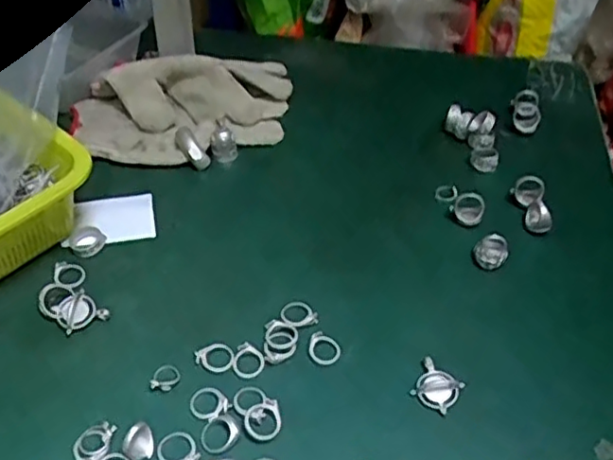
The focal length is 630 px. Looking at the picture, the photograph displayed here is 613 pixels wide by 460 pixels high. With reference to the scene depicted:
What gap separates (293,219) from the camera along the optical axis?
0.542m

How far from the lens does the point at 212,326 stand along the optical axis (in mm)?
448

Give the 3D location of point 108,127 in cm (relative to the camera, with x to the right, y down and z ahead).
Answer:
(-18.9, -9.8, 59.9)

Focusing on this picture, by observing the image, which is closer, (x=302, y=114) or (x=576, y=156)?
(x=576, y=156)

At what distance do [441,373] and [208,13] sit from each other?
1830 millimetres

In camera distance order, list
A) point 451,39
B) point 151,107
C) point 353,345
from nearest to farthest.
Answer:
point 353,345 → point 151,107 → point 451,39

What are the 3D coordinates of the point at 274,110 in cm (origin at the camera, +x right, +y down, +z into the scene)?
(-3.2, -12.1, 63.7)

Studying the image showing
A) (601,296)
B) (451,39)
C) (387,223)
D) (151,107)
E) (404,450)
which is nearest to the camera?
(404,450)

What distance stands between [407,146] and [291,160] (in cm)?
11.4

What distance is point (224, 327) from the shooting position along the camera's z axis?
44.6cm

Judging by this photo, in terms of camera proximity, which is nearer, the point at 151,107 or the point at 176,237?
the point at 176,237

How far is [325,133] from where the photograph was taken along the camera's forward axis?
0.625 metres

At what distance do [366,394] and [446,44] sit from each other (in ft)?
4.999

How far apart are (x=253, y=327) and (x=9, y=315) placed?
177 mm

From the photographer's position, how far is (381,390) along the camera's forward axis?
1.358 feet

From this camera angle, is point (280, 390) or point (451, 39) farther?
point (451, 39)

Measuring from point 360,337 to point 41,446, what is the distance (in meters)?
0.217

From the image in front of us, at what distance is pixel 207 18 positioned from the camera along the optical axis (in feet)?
6.637

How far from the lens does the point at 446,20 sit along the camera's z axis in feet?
5.781

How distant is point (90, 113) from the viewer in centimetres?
61.2

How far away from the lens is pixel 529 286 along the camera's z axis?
1.597 ft

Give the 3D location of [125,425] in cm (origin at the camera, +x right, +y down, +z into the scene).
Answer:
(-11.3, 12.2, 39.2)

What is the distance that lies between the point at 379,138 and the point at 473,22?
1.337 m
